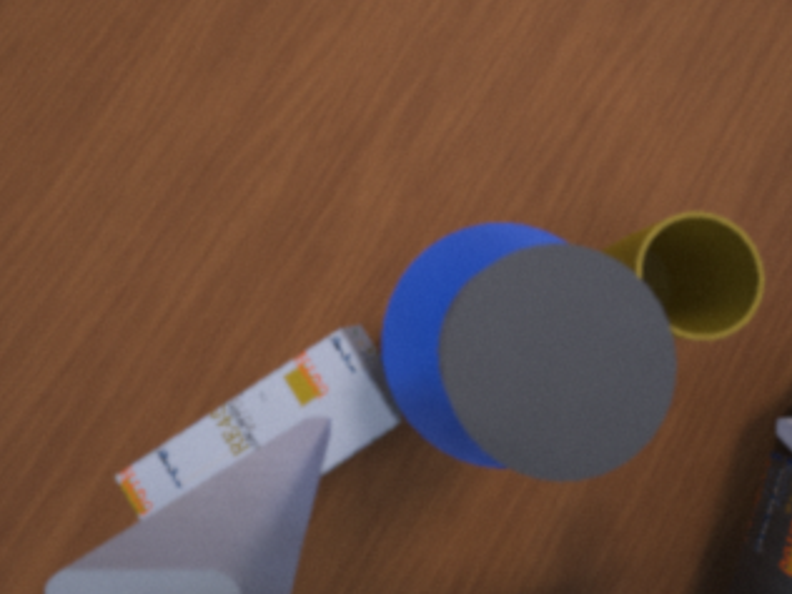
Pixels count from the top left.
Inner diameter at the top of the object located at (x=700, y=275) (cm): 3.4
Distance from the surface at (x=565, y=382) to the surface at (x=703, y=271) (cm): 13.7
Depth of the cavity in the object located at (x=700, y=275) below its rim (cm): 4.8
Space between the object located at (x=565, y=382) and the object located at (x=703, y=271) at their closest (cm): 2.2
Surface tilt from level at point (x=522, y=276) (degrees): 0
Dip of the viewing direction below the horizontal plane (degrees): 87
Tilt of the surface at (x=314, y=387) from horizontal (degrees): 0
